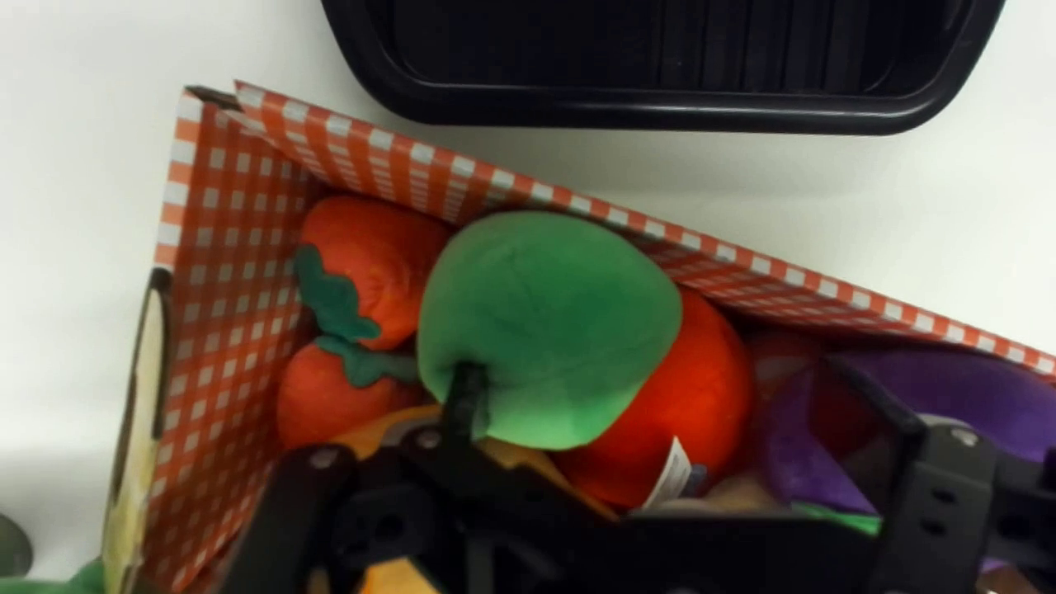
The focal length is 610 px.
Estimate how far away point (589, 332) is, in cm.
15.2
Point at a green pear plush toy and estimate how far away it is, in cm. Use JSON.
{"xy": [551, 306], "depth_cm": 15.1}
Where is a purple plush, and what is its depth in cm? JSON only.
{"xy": [973, 388], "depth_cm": 17.1}
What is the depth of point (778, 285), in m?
0.173
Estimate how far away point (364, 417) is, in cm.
20.3
